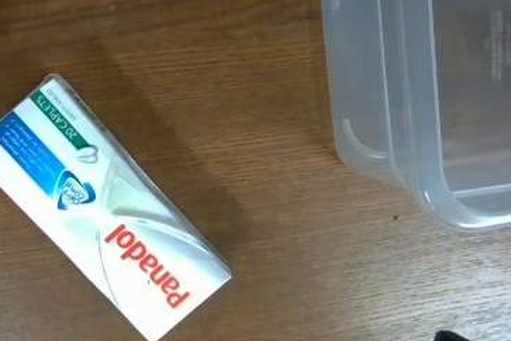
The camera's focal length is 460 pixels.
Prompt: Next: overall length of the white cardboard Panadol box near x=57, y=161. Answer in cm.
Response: about 11.9 cm

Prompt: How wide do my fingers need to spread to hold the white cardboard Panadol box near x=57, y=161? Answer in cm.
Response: about 5.0 cm

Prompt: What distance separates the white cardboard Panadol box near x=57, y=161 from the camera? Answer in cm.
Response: about 19.7 cm

